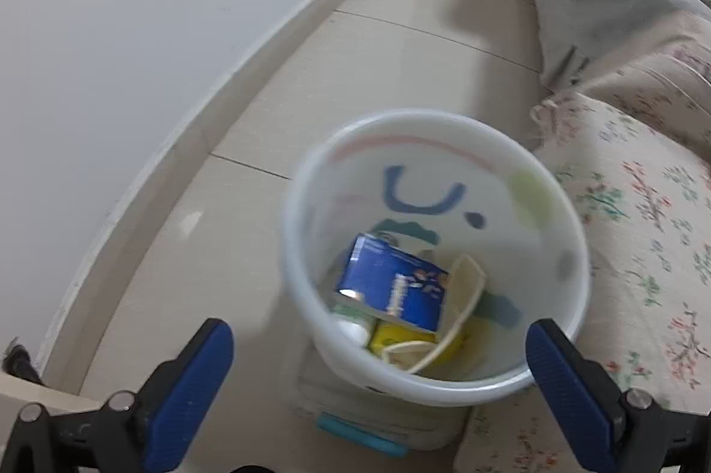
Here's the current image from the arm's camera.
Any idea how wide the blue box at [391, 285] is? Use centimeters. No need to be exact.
To grasp the blue box at [391, 285], the gripper must open about 6 cm.

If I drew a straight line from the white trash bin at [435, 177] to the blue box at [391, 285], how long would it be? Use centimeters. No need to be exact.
The estimated distance from the blue box at [391, 285] to the white trash bin at [435, 177] is 9 cm.

